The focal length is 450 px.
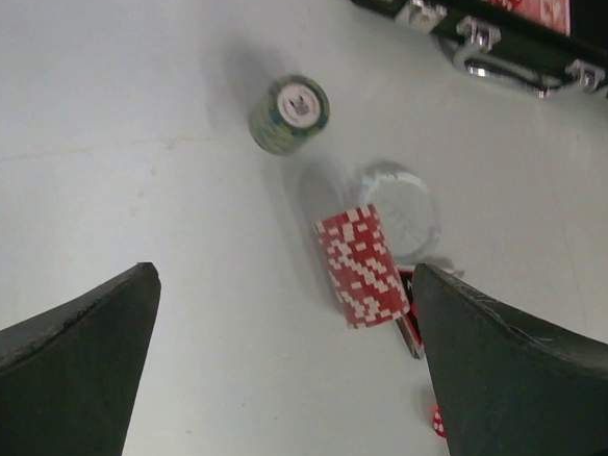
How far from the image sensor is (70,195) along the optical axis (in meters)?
0.241

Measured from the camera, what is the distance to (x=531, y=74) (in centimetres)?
35.9

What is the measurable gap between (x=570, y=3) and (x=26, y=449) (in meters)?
0.458

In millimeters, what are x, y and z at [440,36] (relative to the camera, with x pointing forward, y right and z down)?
(337, 103, -144)

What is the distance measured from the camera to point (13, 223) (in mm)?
229

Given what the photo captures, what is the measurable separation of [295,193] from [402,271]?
3.53 inches

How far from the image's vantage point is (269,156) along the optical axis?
11.28 inches

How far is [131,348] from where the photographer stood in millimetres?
122

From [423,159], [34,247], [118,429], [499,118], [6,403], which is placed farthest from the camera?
[499,118]

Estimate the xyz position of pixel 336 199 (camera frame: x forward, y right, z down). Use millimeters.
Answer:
(300, 22, -19)

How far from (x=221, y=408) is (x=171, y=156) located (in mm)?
149

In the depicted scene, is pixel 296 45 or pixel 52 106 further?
pixel 296 45

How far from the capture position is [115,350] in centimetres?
11.1

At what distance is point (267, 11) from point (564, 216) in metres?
0.286

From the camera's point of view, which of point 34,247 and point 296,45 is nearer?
point 34,247

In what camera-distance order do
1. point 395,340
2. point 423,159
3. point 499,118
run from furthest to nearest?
point 499,118, point 423,159, point 395,340

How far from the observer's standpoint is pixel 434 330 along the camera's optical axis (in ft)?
0.418

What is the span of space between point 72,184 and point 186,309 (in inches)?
3.71

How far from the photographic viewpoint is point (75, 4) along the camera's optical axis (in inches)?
10.07

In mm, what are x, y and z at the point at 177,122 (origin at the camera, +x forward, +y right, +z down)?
(268, -77, -64)

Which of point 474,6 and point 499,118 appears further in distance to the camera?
point 499,118

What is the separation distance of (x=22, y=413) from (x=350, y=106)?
0.918 feet

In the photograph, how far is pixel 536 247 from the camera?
0.358 m
